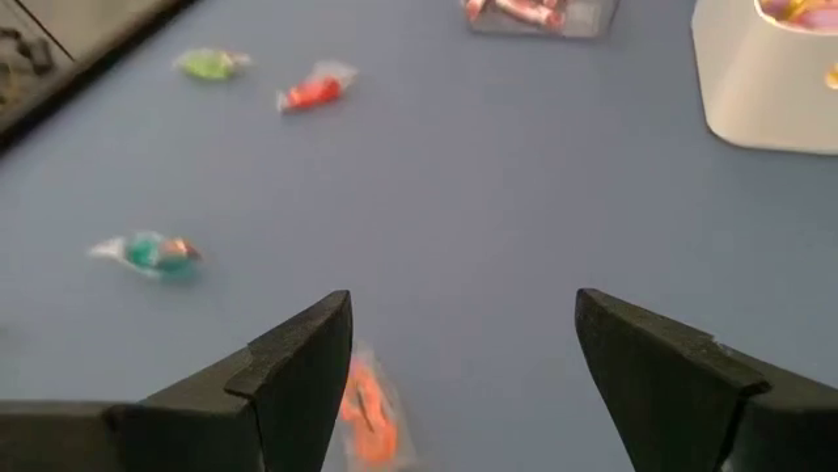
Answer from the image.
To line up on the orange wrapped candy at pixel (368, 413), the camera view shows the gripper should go down.
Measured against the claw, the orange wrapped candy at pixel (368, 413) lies left.
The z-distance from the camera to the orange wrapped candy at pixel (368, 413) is 0.195 metres.
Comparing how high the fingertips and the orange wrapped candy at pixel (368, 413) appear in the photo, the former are higher.
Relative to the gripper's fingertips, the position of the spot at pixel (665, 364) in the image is lower.
